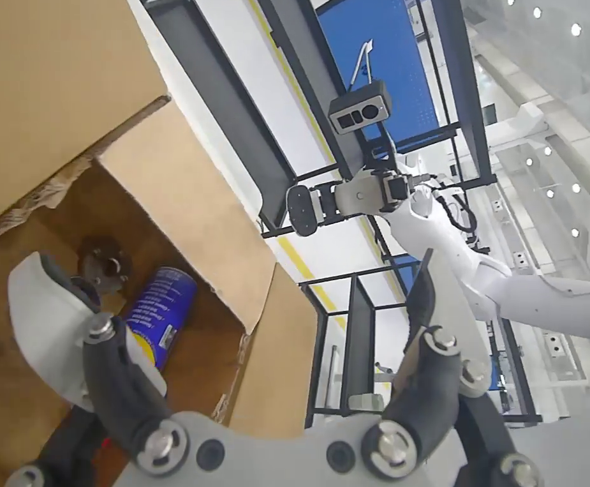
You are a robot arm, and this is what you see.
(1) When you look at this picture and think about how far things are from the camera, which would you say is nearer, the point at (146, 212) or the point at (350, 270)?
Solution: the point at (146, 212)
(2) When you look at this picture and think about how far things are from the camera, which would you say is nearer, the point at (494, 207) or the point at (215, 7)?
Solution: the point at (215, 7)
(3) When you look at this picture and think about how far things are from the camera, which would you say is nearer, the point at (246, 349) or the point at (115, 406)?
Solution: the point at (115, 406)
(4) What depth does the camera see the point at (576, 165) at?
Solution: 14.0 feet
